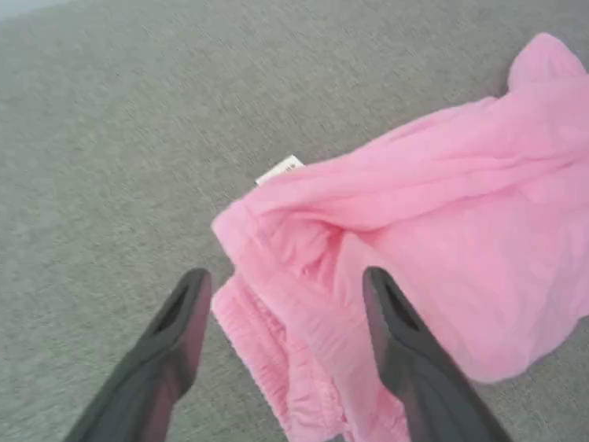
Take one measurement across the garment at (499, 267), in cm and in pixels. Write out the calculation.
Real size ≈ 13.9 cm
Edge pixels: (414, 120), (549, 351)
Apparent size = √((549 - 414)² + (351 - 120)²) = 268 px
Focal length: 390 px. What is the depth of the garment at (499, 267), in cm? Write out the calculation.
Distance = focal length · real size / apparent size = 390 · 13.9 / 268 = 20.2 cm
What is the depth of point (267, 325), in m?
0.164
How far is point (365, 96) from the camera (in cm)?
25.8
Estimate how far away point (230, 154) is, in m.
0.222
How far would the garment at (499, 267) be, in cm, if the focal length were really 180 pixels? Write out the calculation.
Distance = focal length · real size / apparent size = 180 · 13.9 / 268 = 9.3 cm
